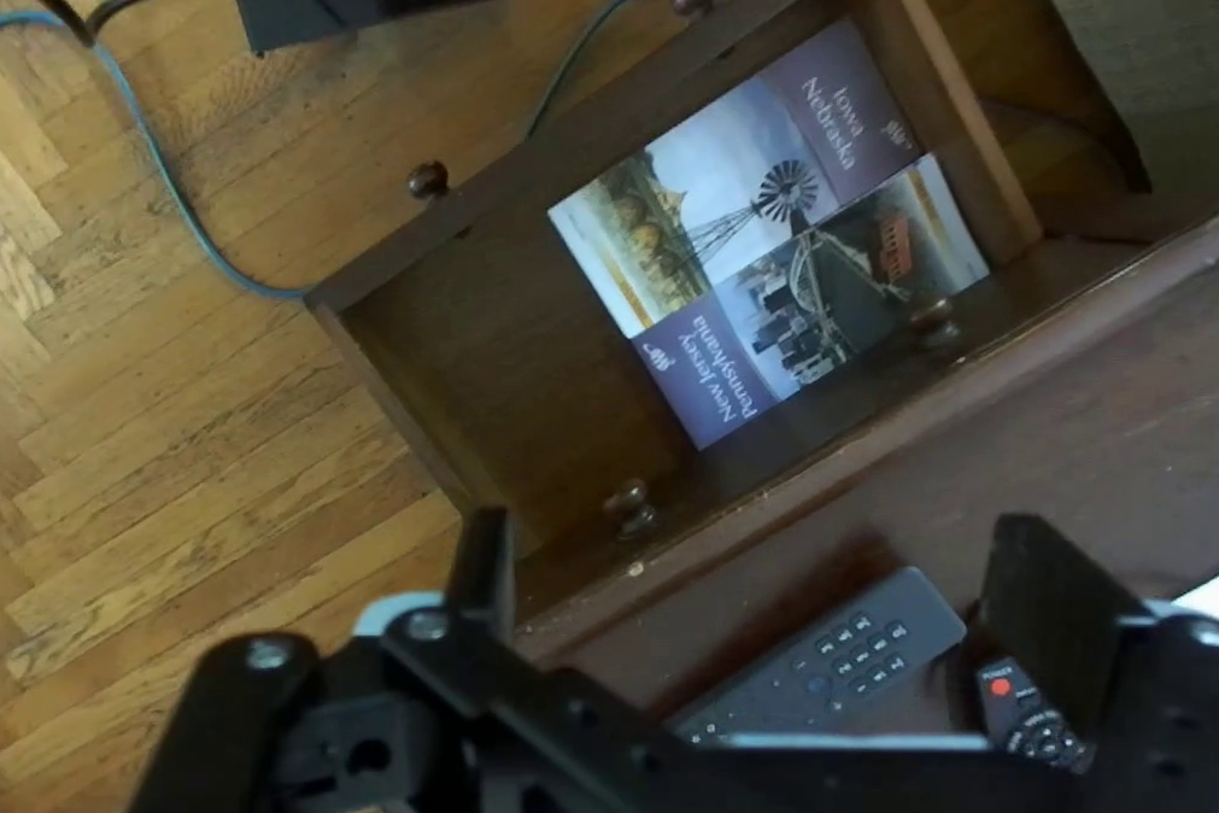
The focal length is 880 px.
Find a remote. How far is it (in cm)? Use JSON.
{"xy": [880, 637], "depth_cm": 39.0}
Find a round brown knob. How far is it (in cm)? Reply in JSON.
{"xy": [431, 176], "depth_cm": 52.3}
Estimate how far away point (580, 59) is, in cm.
95.8
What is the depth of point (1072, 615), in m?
0.132
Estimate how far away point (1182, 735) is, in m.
0.089
